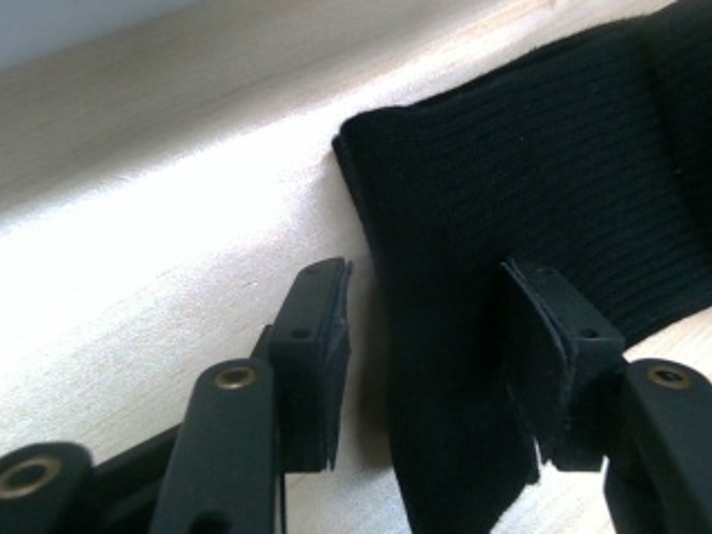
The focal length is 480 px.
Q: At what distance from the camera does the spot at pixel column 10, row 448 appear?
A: 99 mm
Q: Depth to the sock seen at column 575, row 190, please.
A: 107 mm
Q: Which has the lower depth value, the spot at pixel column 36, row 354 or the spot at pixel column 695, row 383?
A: the spot at pixel column 695, row 383
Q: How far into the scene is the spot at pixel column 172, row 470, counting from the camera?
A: 54 mm
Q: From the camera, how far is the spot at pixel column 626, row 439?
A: 66 mm
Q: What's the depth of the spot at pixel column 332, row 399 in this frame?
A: 77 mm
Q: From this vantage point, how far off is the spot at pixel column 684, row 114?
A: 115 mm
